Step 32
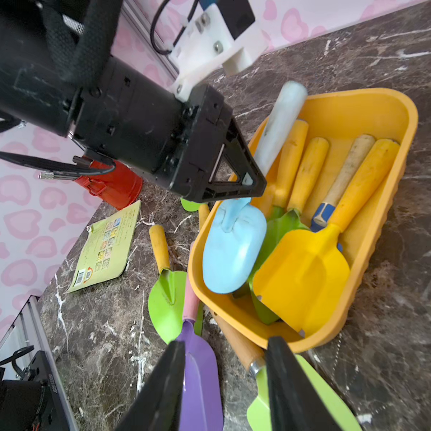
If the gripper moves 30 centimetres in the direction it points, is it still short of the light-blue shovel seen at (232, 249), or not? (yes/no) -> No.
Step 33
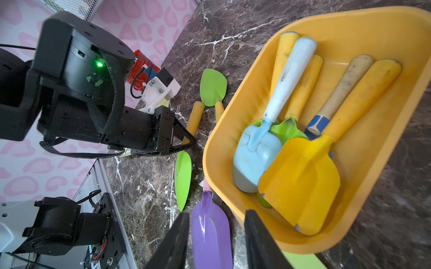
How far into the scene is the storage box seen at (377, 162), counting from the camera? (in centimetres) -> That's 11.4 centimetres.
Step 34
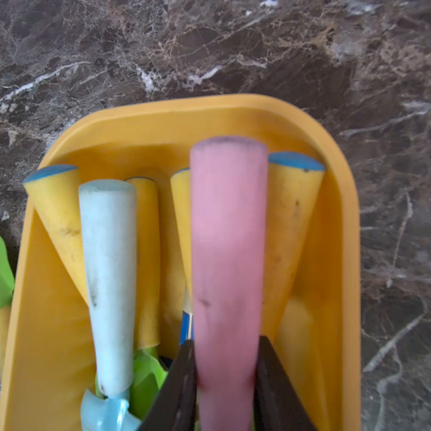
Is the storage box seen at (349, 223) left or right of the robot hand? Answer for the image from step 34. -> I'm going with right.
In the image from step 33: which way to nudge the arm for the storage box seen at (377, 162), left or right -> Looks like right.
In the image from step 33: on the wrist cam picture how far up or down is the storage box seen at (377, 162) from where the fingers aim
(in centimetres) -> Around 1.9 centimetres up, I think.
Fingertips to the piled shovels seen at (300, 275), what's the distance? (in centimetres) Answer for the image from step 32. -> The gap is 14.8 centimetres.
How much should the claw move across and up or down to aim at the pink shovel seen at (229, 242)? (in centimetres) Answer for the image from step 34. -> The offset is 0.2 centimetres right and 5.2 centimetres up.
